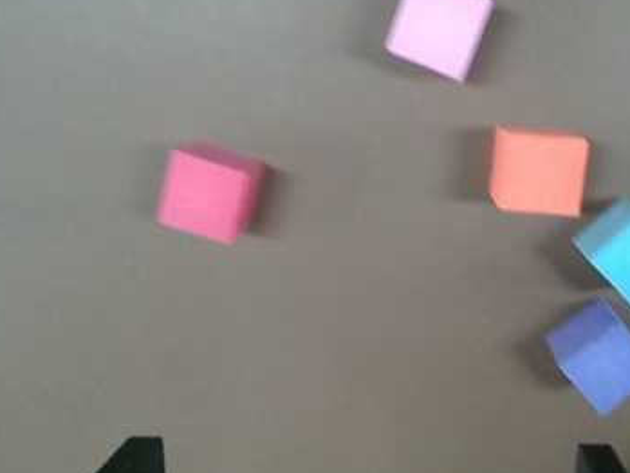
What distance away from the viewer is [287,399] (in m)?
0.65

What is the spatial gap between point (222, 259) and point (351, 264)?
4.40 inches

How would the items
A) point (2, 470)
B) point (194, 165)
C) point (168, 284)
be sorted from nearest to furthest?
point (194, 165) → point (168, 284) → point (2, 470)

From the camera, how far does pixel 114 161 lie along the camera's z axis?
0.62 m

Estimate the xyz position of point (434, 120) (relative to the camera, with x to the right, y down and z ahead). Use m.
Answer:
(0.099, -0.097, 0.572)

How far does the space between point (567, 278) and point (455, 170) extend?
138mm

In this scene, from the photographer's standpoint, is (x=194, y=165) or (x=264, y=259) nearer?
(x=194, y=165)

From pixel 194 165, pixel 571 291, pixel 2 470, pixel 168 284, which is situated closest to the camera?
pixel 194 165

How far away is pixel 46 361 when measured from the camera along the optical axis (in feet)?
2.22

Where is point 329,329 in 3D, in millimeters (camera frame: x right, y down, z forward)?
(14, 82, 630)

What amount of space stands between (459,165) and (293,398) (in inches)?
10.24

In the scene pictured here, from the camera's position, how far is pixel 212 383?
2.161 feet

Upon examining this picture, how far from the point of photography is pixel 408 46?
503mm

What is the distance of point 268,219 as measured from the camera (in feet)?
2.01

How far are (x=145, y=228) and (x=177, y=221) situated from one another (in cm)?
7.9

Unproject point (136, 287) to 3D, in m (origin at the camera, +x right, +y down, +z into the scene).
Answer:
(-0.155, 0.045, 0.645)

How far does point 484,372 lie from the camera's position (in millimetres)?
620

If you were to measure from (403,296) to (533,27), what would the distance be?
0.25 metres

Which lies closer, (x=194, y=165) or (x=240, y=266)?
(x=194, y=165)

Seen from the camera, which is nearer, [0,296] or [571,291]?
[571,291]

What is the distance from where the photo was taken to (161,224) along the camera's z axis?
628 mm

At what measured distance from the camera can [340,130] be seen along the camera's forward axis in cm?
58.5

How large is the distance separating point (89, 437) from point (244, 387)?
157mm
